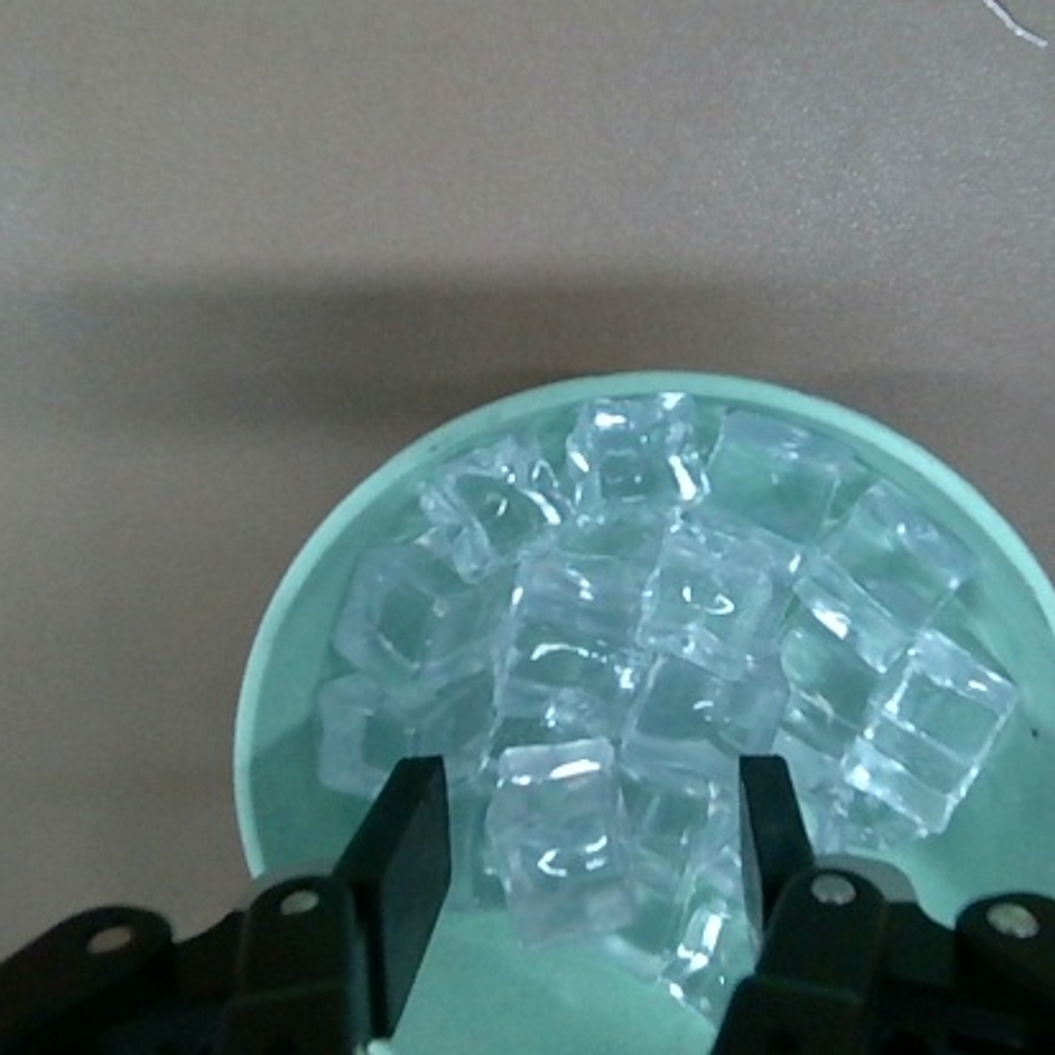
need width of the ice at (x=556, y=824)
Around 2.2cm across.
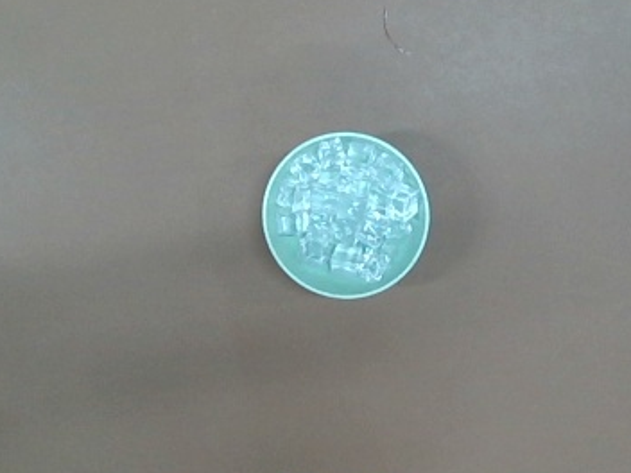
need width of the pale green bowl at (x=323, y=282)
Around 13.5cm across.
